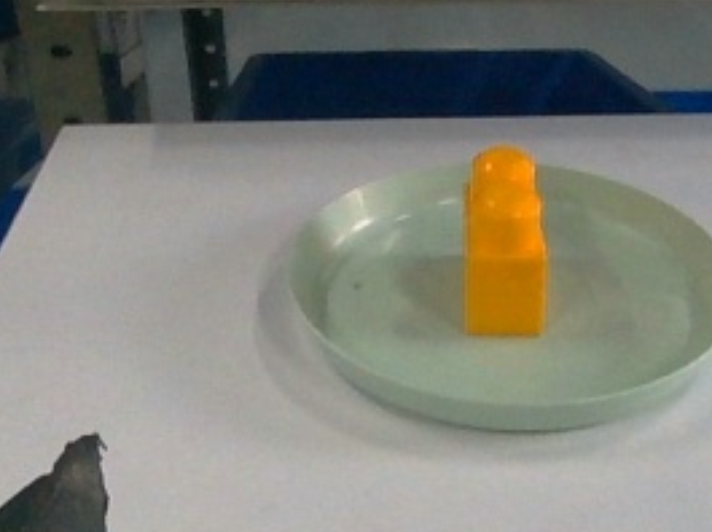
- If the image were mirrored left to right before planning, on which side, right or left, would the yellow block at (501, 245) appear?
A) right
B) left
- B) left
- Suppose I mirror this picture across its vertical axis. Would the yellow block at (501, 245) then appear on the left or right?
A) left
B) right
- A) left
